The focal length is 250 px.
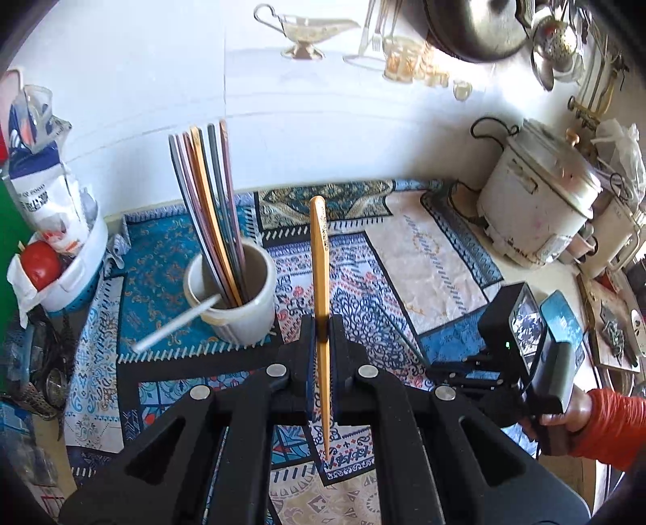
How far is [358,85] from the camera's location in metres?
0.289

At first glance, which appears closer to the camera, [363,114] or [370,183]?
[363,114]

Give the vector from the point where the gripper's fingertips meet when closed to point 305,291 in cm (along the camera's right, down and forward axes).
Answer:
(-2.5, 0.8, 20.1)

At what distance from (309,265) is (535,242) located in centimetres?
43.9

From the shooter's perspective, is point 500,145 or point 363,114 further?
point 500,145

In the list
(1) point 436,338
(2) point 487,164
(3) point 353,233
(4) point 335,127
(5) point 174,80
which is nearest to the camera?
(5) point 174,80

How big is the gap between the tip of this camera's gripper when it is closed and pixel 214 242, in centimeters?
15.9

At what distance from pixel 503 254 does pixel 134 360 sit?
68.0 cm

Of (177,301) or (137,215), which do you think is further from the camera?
(137,215)

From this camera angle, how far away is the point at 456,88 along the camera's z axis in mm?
309

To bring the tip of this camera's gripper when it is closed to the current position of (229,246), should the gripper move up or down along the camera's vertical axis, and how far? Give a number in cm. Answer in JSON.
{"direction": "up", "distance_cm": 4.8}

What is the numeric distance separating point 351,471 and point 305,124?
1.471ft

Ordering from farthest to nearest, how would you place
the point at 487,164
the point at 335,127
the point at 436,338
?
the point at 487,164 → the point at 335,127 → the point at 436,338

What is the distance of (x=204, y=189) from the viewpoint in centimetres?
21.6

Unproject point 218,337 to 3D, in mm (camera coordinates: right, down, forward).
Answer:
(-129, 94, 275)

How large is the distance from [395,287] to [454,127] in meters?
0.329

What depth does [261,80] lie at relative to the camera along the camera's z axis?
0.823 ft

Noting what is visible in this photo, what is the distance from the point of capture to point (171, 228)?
1.206 ft

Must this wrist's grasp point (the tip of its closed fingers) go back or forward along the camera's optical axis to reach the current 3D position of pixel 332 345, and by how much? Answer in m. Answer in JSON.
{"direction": "back", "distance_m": 0.033}

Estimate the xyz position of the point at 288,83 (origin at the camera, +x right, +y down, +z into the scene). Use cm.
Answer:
(-4.7, -23.2, 26.5)

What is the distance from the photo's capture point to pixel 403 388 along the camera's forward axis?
70mm

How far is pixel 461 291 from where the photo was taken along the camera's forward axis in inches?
14.44

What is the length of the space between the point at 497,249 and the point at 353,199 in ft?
1.090

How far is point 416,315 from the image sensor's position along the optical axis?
32.9 centimetres

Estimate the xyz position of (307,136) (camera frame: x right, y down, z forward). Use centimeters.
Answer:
(-2.5, -18.4, 33.9)

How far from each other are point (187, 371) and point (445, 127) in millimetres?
558

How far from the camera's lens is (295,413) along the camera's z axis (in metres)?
0.066
